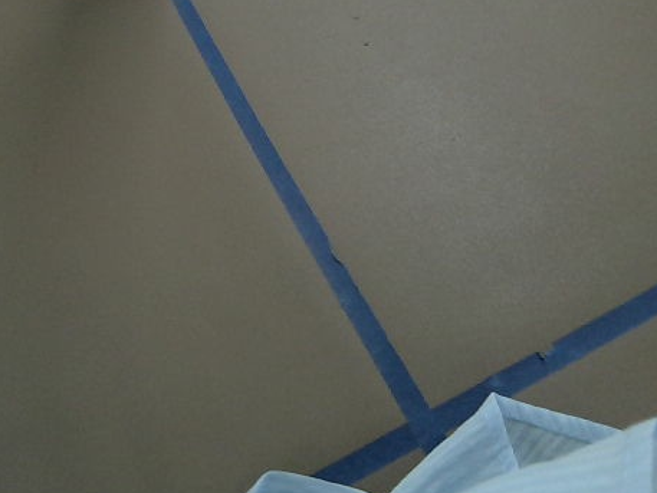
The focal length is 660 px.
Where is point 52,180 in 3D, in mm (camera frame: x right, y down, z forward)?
(-147, -35, 350)

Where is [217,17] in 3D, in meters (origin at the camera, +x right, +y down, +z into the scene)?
(-0.064, -0.131, 0.378)

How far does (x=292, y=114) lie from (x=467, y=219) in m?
0.108

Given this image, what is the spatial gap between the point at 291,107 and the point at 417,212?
0.092m

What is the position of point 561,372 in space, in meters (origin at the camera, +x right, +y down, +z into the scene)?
(0.086, 0.047, 0.248)

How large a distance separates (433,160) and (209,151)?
11.3cm

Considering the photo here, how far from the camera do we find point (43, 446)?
11.07 inches

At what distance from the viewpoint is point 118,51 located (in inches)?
15.18

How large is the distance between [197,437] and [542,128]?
0.656ft

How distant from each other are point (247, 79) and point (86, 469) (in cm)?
20.5

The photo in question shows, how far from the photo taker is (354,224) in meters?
0.297

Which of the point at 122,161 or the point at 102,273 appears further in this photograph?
the point at 122,161

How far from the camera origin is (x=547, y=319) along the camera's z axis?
259 mm

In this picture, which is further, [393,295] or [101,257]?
[101,257]

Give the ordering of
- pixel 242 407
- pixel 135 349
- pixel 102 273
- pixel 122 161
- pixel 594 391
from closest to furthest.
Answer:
pixel 594 391
pixel 242 407
pixel 135 349
pixel 102 273
pixel 122 161

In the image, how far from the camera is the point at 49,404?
11.40 inches

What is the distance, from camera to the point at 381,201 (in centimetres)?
30.0

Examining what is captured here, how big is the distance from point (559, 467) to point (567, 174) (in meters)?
0.147

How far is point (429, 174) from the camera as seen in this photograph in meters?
0.300

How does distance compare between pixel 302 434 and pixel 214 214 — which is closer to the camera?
pixel 302 434

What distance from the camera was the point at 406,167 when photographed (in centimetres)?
30.5

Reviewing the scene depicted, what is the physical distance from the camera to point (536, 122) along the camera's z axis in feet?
0.987

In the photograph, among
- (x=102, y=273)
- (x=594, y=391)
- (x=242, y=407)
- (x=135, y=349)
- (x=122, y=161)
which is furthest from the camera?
(x=122, y=161)
